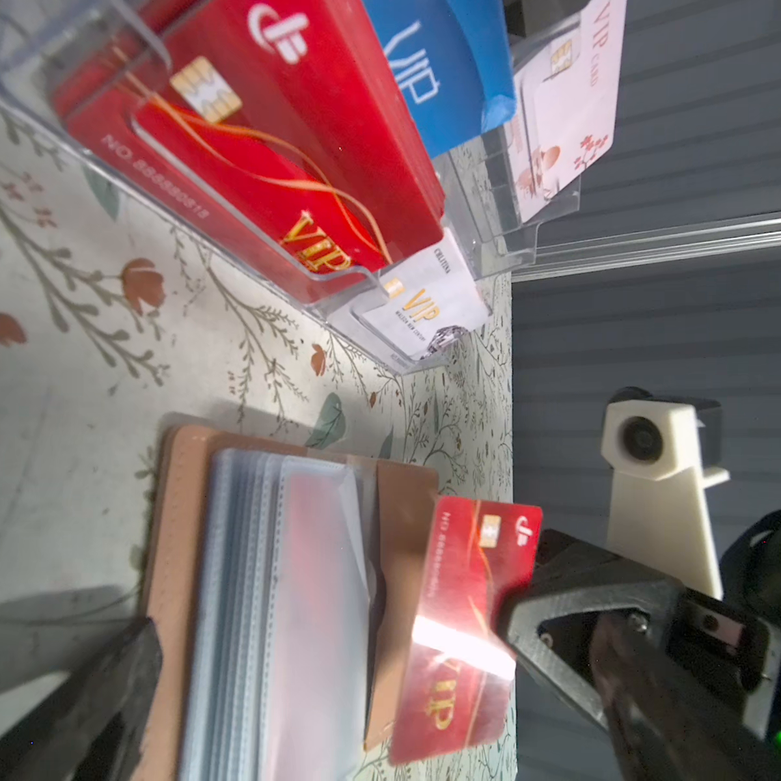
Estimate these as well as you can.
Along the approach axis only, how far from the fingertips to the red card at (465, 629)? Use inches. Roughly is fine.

Approx. 2 in

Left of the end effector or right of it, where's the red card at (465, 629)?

Right

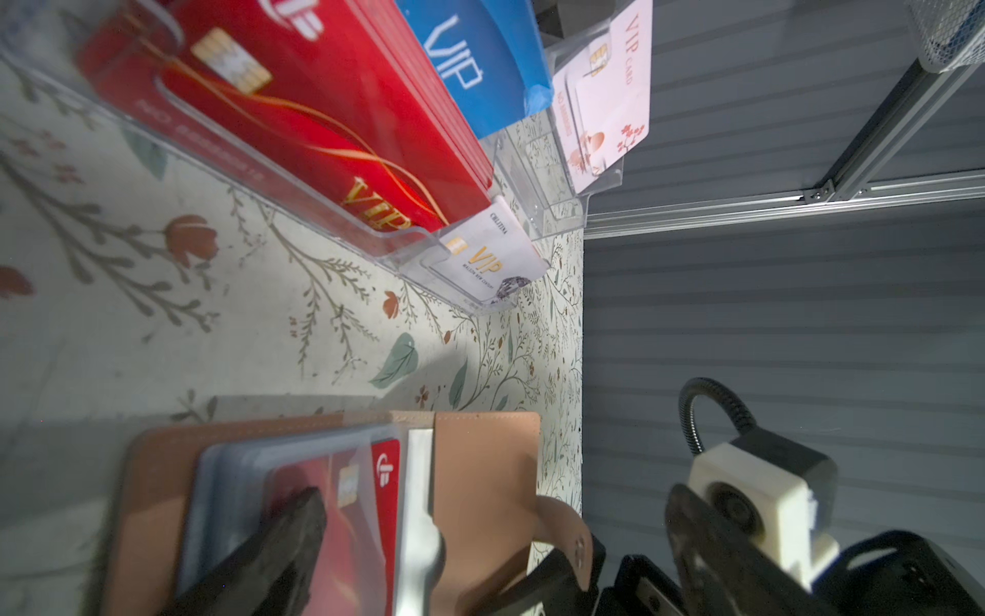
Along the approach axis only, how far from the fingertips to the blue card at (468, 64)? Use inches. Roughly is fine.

Approx. 3 in

